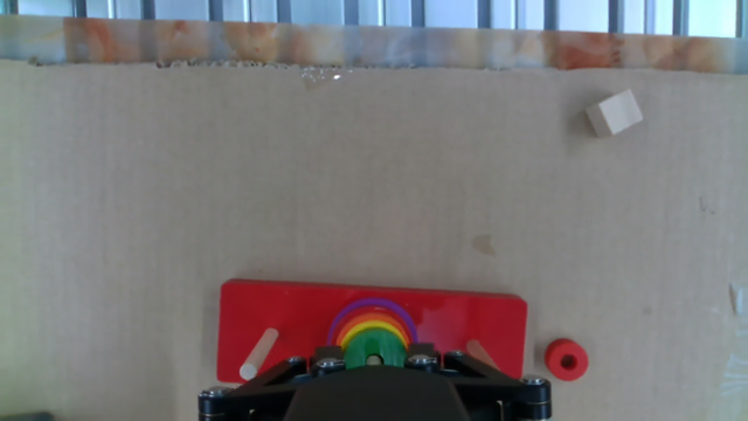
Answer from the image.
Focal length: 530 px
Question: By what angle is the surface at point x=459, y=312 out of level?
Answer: 23 degrees.

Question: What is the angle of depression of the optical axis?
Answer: 88 degrees.

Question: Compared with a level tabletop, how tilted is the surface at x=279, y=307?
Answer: 20 degrees.

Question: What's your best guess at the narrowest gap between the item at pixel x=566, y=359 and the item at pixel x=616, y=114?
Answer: 122 mm.

